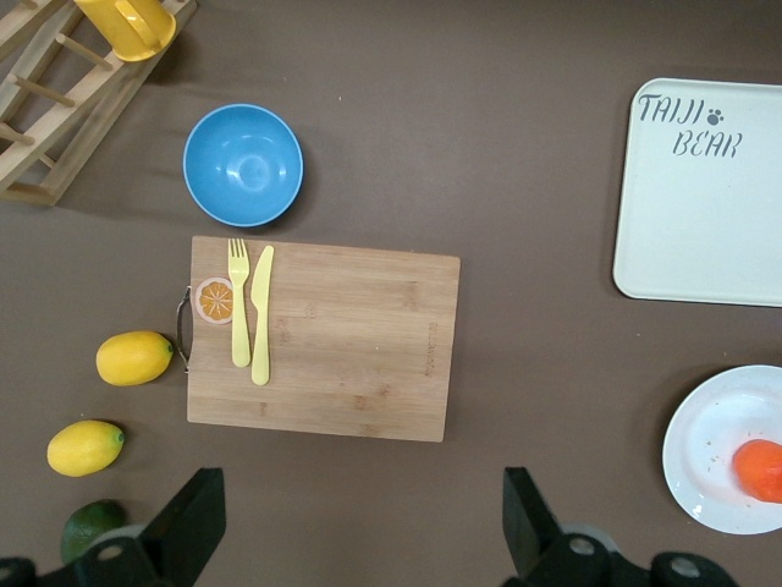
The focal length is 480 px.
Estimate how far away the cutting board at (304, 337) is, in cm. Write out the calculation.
Physical size ≈ 32.3 cm
Endpoints: (193, 328), (452, 350)
Apparent size = √((452 - 193)² + (350 - 328)²) = 260 px
Distance from the camera = focal length · physical size / apparent size = 480 · 32.3 / 260 = 59.6 cm
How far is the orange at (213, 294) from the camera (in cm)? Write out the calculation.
Physical size ≈ 5.6 cm
Endpoints: (213, 278), (213, 323)
Apparent size = 323 - 278 = 45 px
Distance from the camera = focal length · physical size / apparent size = 480 · 5.6 / 45 = 59.7 cm
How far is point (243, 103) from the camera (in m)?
0.57
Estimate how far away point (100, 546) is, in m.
0.11
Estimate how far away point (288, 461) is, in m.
0.62
